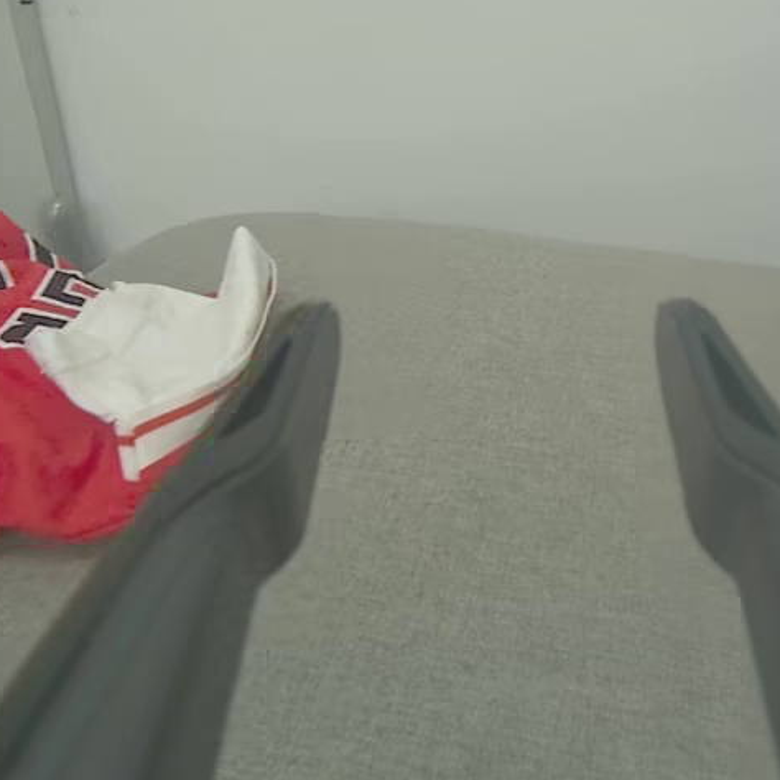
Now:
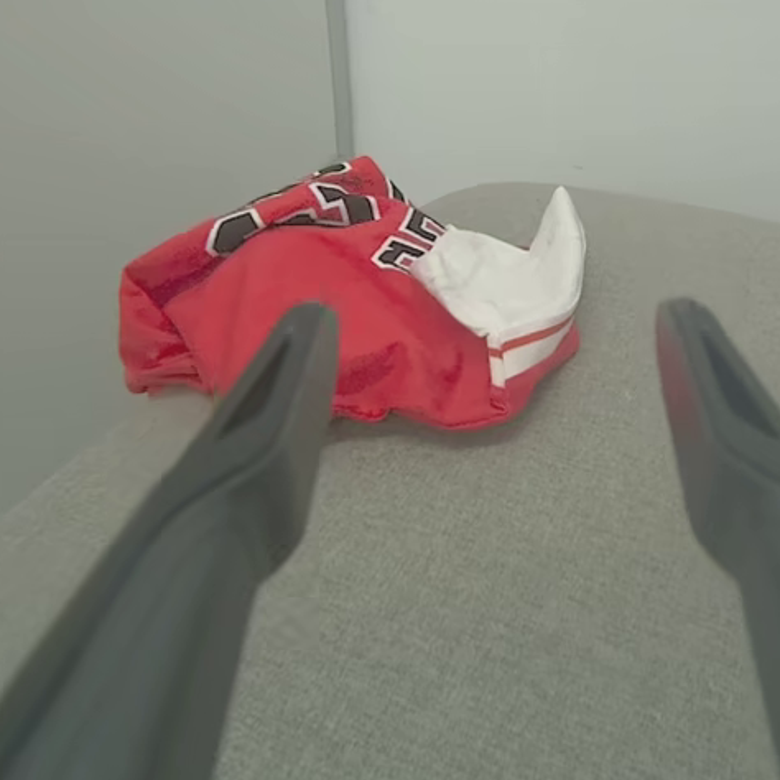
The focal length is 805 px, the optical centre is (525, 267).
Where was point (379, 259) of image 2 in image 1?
[1, 338]
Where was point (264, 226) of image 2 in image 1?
out of view
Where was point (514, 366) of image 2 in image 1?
[150, 453]
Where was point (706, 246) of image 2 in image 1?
[422, 272]
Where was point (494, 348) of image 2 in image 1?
[124, 434]
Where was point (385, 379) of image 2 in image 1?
out of view
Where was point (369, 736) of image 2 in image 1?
out of view
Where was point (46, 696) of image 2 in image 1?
on the gripper
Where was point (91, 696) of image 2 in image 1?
on the gripper
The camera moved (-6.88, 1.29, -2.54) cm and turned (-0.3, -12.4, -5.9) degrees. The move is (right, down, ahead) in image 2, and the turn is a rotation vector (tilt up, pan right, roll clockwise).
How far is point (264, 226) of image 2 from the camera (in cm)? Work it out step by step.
Same point in image 1: out of view, so can't triangulate
Depth: about 39.2 cm
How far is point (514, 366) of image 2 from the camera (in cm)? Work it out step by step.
Same point in image 1: (150, 453)
Lens distortion: small
With the camera's turn undone = (150, 453) rotated by (0.3, 12.4, 5.9) degrees = (330, 407)
Disparity in x = 330 - 514 = -184 px
Pixels from centre = 330 - 525 = -195 px
Depth = (focal length * move right - pixels from centre * move ahead) / disparity = (805 * (-6.88) - (-195) * (-2.54)) / (-184) = (-5538.4 - 495.3) / (-184) = -6033.7 / (-184) = 32.8 cm
